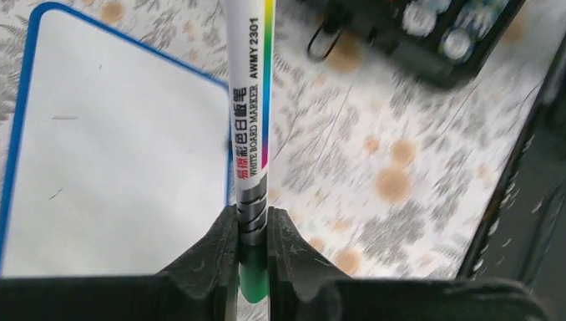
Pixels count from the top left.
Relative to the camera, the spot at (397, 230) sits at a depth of 42 cm.
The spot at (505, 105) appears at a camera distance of 46 cm.
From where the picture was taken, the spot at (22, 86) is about 24 cm away.
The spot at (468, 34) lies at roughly 42 cm from the camera.
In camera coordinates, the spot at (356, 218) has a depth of 42 cm.
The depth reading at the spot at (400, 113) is 45 cm.
